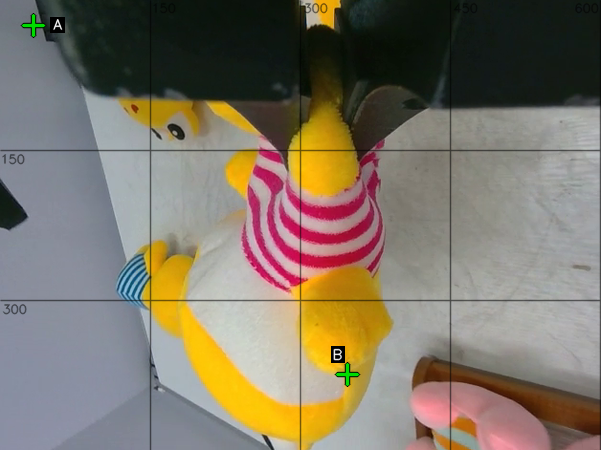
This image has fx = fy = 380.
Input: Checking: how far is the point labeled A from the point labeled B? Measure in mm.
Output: 816 mm
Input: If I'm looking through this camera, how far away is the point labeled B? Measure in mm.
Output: 141 mm
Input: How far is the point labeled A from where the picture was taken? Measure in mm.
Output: 651 mm
